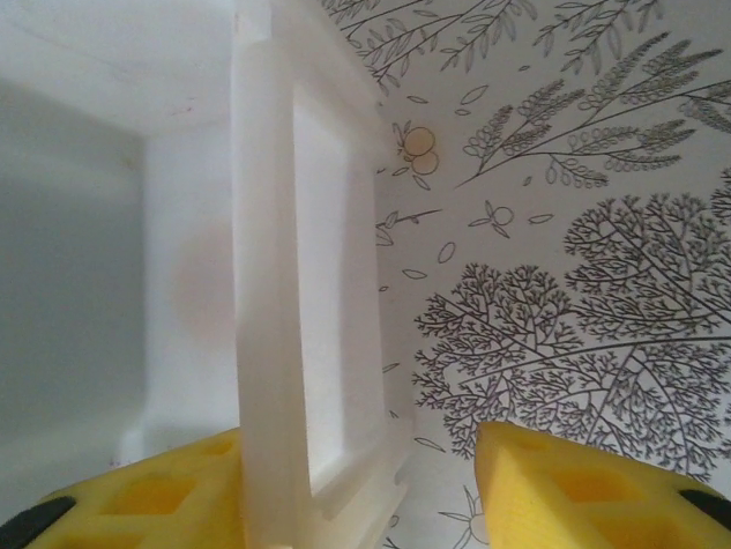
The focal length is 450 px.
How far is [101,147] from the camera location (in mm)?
168

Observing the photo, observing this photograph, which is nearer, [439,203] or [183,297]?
[439,203]

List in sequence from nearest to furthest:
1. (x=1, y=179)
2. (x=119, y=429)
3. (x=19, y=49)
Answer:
1. (x=19, y=49)
2. (x=1, y=179)
3. (x=119, y=429)

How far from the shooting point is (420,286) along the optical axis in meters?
0.14

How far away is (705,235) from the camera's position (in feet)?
0.39

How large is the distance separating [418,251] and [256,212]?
0.08 meters

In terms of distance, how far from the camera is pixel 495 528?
8.0 centimetres

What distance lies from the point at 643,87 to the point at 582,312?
6.6 cm

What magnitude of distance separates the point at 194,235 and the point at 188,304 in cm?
2.7

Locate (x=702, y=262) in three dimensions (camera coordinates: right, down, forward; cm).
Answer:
(9.0, -0.3, 11.8)

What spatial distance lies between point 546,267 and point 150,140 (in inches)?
6.01

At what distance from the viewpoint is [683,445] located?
0.386 feet

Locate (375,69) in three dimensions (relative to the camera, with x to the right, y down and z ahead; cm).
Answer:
(0.4, -7.0, 15.4)

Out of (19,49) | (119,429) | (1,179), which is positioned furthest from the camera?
(119,429)

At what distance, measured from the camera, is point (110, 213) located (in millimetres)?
173

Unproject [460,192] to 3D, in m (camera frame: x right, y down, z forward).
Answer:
(0.030, -0.026, 0.142)

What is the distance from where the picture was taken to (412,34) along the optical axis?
150 mm

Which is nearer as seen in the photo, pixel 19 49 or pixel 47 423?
pixel 19 49

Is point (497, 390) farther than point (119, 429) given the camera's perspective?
No

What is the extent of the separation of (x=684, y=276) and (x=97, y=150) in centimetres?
19.8

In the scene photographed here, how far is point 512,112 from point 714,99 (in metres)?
0.05

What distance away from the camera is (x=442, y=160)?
0.473ft

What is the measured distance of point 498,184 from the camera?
138mm
